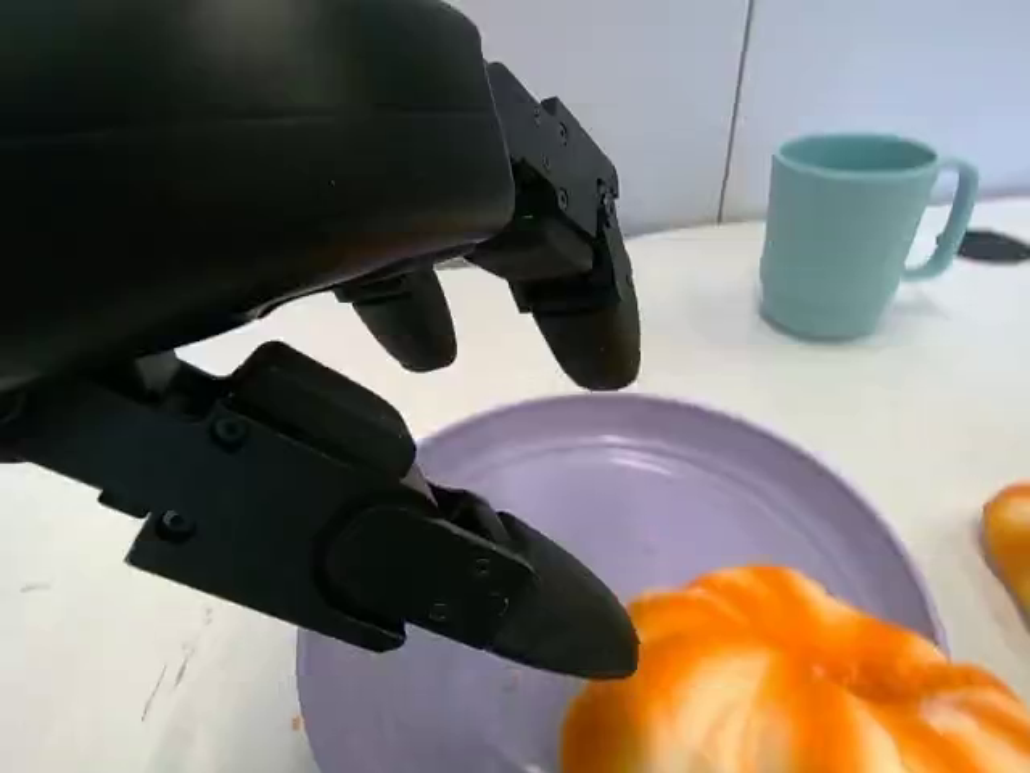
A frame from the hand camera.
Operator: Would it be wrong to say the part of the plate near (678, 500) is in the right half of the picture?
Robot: no
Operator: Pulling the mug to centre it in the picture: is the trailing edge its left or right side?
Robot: right
